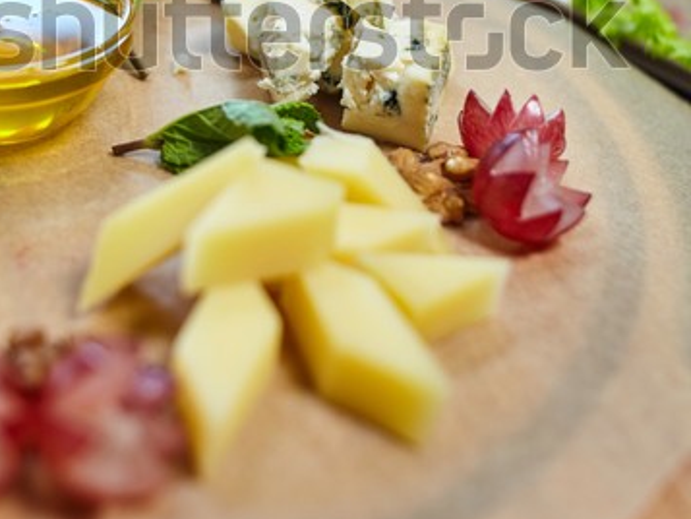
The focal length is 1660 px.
Can you measure the green herb sprig near (227, 130) to the white cheese block near (395, 80)? Use inches.
approx. 2.0 in

The green herb sprig near (227, 130), length end to end? Use inches.
approx. 2.3 in

Work out how far the white cheese block near (395, 80) is from the camera's viewpoint. Use inches.
approx. 18.2 in

Would you mind estimating how wide the white cheese block near (395, 80) is? Use inches.
approx. 1.4 in

